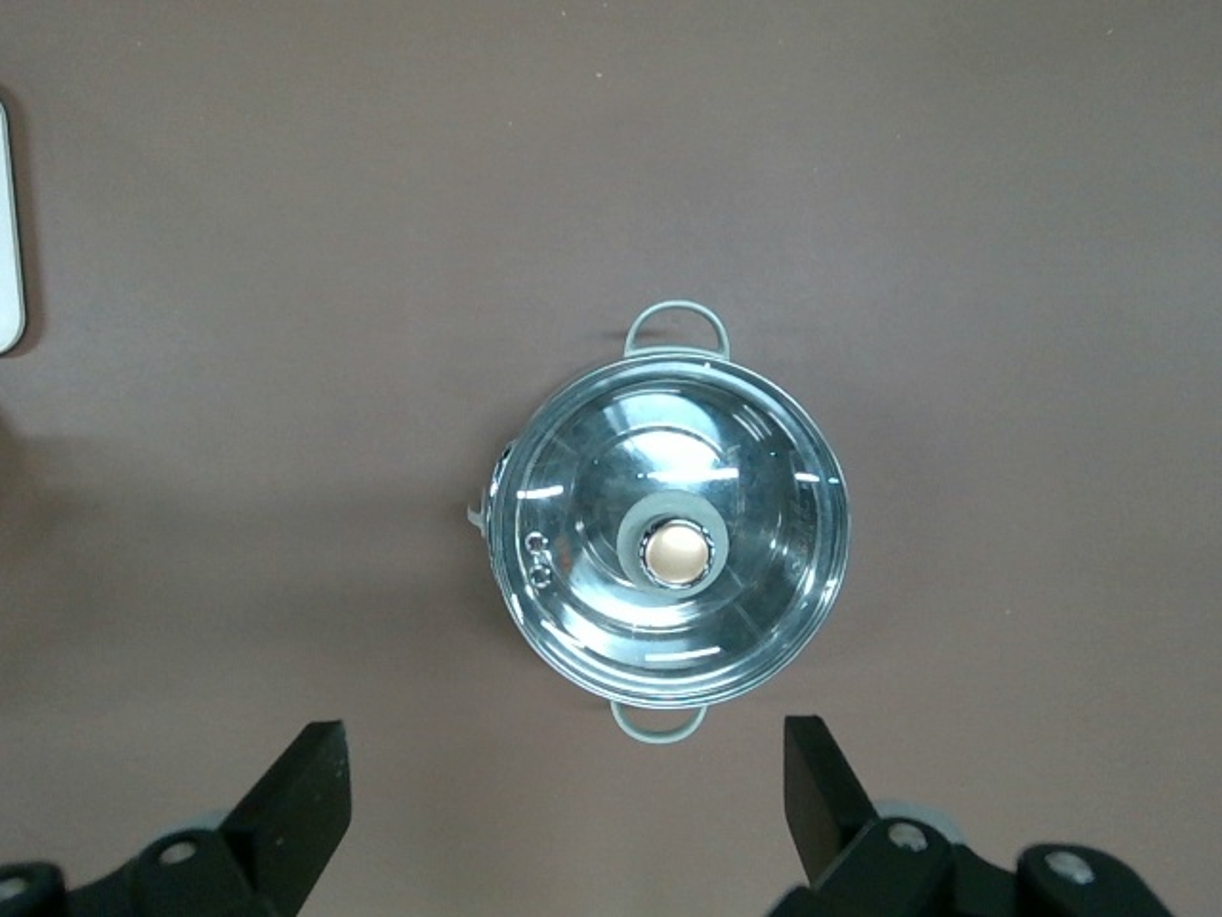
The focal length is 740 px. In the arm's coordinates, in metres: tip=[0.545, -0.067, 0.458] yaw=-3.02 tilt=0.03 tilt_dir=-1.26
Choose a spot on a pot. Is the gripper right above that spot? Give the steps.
Pot: pixel (669, 539)
Going straight down, the gripper lands at: (600, 492)
Gap right in the image ≈ 0.044 m
Gap up in the image ≈ -0.011 m
Image right, in the arm's axes = (cos(yaw), sin(yaw)) = (cos(-3.02), sin(-3.02)) = (-0.993, -0.121)
Image up, in the arm's axes = (-sin(yaw), cos(yaw)) = (0.121, -0.993)
Move = gap right * image right + gap up * image up = 0.044 * (-0.993, -0.121) + (-0.011) * (0.121, -0.993) = (-0.045, 0.006) m
Target = tip + move = (0.545, -0.067) + (-0.045, 0.006) = (0.500, -0.061) m
Distance to move = sqrt((-0.045)^2 + 0.006^2) = 0.045 m
Lined up (within 0.02 m)? 0.045 >= 0.02, so no
